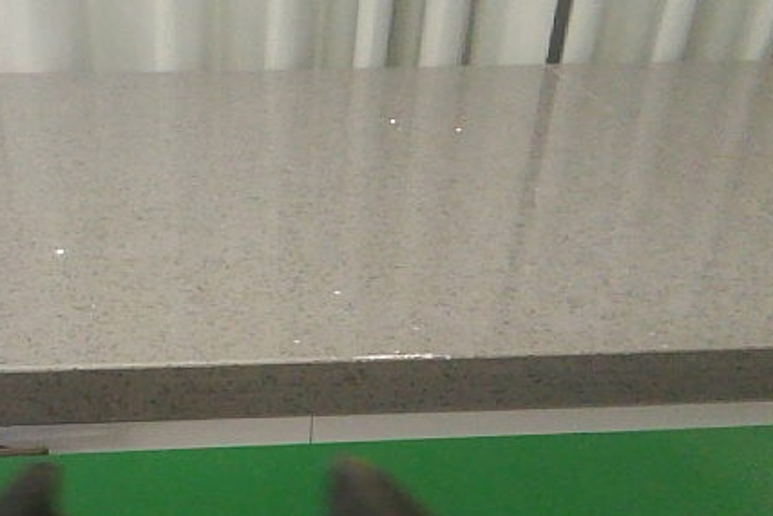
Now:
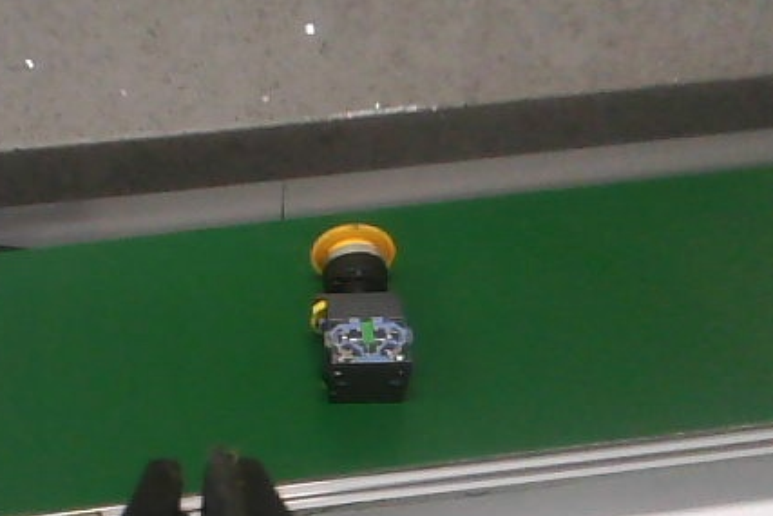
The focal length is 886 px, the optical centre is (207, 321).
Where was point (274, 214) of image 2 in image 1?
[302, 447]
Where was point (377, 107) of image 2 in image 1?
[396, 354]
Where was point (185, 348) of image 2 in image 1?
out of view
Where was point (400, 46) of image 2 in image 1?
[417, 309]
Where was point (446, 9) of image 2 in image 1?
[456, 285]
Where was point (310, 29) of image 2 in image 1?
[338, 293]
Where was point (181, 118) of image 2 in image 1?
[222, 352]
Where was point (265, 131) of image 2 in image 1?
[296, 367]
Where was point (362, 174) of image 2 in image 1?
[384, 415]
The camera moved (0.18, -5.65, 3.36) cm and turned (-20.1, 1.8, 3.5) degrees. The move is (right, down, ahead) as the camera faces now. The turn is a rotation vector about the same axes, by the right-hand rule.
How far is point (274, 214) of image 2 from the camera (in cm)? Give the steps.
Same point in image 1: (302, 447)
Lens distortion: small
Without the rotation = (302, 447) rotated by (20.1, -1.8, -3.5) degrees = (273, 128)
Disparity in y = 128 − 214 = -86 px
Pixels from centre = 128 − 321 = -193 px
Depth = (focal length × move down − pixels from centre × move ahead) / disparity = (886 × (-5.65) − (-193) × 3.36) / (-86) = (-5005.9 − (-648.48)) / (-86) = -4357.42 / (-86) = 50.7 cm
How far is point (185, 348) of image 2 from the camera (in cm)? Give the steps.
Same point in image 1: out of view, so can't triangulate
Depth ≈ 39.9 cm
